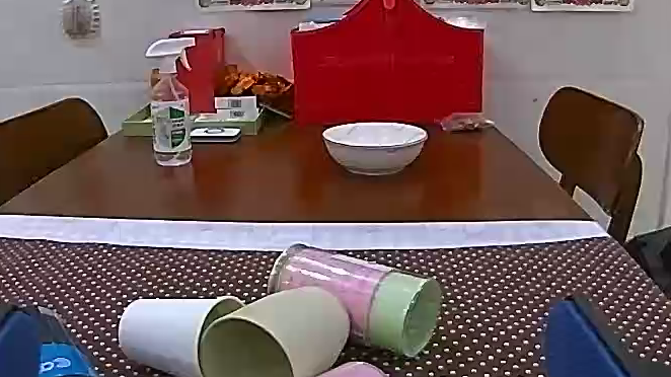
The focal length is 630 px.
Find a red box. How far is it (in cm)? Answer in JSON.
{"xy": [385, 69], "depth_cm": 130.8}
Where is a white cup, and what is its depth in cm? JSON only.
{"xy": [168, 328], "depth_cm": 43.6}
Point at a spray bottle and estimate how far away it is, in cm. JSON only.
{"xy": [168, 104], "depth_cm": 104.7}
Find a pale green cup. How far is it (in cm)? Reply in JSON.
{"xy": [264, 348], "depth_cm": 44.4}
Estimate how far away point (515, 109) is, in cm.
150.4
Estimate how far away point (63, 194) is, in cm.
91.4
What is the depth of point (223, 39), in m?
1.515
